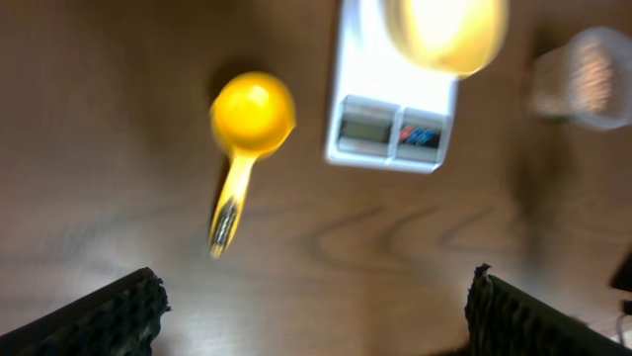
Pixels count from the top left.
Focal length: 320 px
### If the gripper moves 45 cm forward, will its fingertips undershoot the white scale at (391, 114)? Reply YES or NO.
NO

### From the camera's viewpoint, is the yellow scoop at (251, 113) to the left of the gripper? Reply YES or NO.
YES

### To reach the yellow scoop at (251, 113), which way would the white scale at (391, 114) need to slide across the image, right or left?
Left

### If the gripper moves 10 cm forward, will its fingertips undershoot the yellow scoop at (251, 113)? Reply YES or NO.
YES

